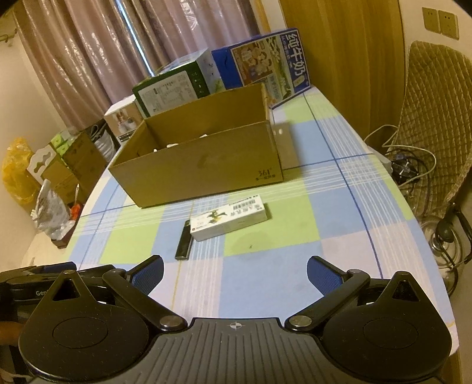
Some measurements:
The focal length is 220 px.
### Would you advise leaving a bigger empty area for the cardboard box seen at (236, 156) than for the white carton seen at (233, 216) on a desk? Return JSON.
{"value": "yes"}

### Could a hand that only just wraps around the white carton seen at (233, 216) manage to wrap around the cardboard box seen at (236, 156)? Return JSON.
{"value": "no"}

